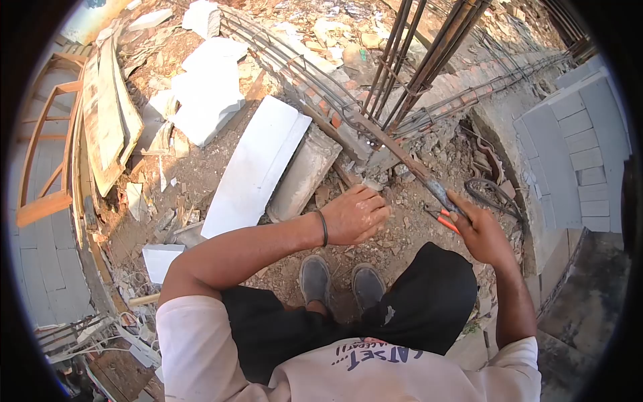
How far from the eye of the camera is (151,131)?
2.105 ft

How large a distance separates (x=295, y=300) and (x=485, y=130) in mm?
1068

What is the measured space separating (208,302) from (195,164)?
73.4 cm

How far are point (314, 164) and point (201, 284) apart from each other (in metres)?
0.574

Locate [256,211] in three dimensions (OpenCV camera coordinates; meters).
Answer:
(-0.250, 0.018, 0.731)

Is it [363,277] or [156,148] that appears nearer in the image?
[363,277]

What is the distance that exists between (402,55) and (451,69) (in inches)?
27.42

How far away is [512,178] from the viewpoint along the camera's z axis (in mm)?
638

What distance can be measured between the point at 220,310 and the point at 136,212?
0.995 meters

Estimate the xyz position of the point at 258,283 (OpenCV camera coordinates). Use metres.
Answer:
(-0.250, 0.289, 0.713)

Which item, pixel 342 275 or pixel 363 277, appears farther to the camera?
pixel 342 275

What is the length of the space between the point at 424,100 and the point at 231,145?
746mm

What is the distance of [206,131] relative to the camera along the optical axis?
2.155 ft

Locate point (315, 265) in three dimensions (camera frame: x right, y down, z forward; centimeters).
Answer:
(-2.8, 18.6, 63.1)

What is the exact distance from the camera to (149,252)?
72.1 cm

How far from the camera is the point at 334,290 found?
0.669 meters

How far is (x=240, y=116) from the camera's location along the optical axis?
74.3cm

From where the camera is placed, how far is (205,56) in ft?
2.008

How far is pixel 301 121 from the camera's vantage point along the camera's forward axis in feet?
2.291

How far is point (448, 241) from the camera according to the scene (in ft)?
2.106

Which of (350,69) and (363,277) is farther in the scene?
(350,69)
